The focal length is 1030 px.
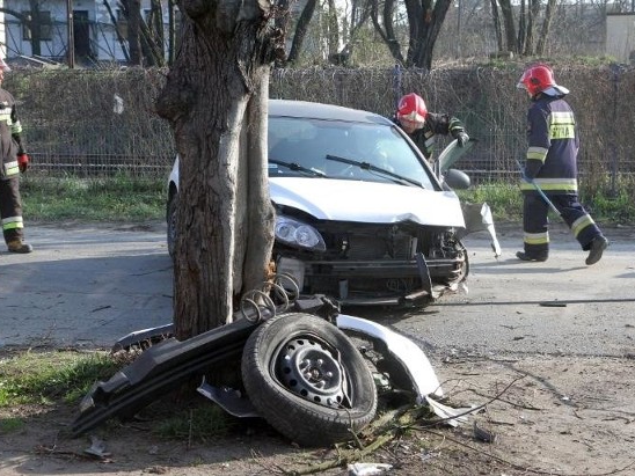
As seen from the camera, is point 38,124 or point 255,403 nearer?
point 255,403

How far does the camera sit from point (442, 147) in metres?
14.7

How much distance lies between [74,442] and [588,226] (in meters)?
6.81

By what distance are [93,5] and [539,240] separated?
4182cm

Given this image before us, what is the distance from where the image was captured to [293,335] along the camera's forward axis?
5.10 meters

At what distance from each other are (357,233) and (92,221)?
258 inches

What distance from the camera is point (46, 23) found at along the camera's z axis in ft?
146

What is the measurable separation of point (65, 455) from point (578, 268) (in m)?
6.78

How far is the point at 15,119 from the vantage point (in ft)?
34.4

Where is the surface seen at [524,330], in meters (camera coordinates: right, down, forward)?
(1.52, 0.68, 7.60)

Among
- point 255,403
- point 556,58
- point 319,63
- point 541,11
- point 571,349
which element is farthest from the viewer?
point 541,11

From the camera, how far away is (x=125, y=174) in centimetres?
1503

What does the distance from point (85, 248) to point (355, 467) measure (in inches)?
273

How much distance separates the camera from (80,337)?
7180 millimetres

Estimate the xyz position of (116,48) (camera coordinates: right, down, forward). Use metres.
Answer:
(-9.34, -8.83, 47.79)

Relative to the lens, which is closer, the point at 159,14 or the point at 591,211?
the point at 591,211

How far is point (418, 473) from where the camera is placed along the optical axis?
15.1 ft

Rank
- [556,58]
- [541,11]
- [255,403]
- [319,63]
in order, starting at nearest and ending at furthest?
1. [255,403]
2. [319,63]
3. [556,58]
4. [541,11]

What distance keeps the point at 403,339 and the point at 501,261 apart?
5.29 m

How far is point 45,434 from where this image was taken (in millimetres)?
4979

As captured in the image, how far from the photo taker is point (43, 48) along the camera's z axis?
46.4 meters

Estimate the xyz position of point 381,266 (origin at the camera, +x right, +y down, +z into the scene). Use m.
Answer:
(0.46, 0.21, 7.46)
